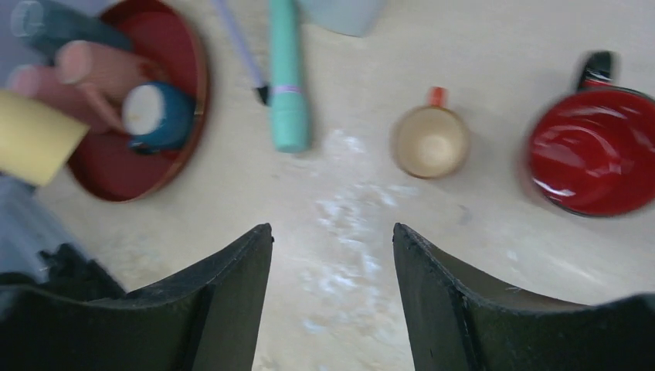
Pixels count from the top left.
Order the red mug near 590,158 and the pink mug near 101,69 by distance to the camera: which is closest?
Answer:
red mug
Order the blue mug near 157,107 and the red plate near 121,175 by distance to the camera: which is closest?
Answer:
blue mug
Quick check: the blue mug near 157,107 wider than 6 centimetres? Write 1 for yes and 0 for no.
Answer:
1
